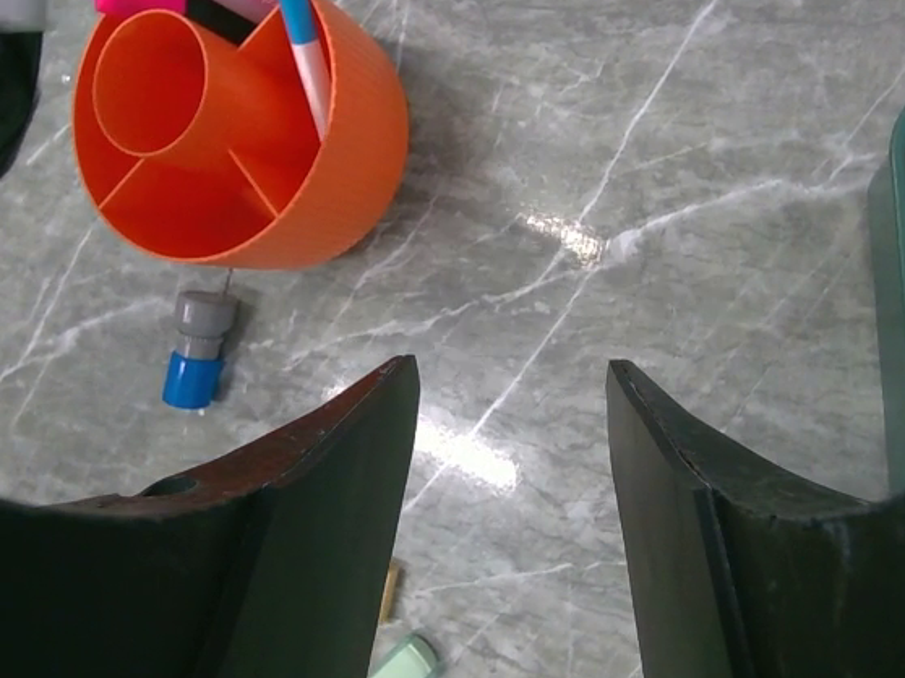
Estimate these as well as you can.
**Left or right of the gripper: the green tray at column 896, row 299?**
right

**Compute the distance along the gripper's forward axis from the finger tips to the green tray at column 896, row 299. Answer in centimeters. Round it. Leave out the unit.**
7

